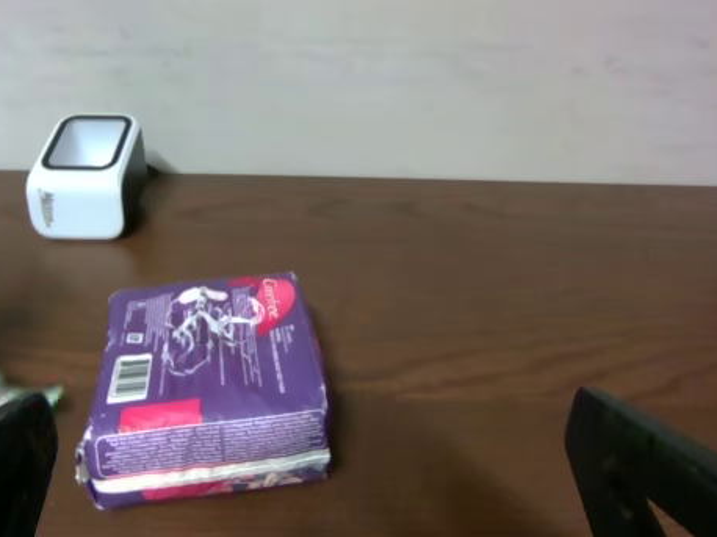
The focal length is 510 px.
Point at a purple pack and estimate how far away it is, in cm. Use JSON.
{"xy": [208, 412], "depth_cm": 22.5}
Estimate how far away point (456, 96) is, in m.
0.546
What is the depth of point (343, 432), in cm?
29.0
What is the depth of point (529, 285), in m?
0.416
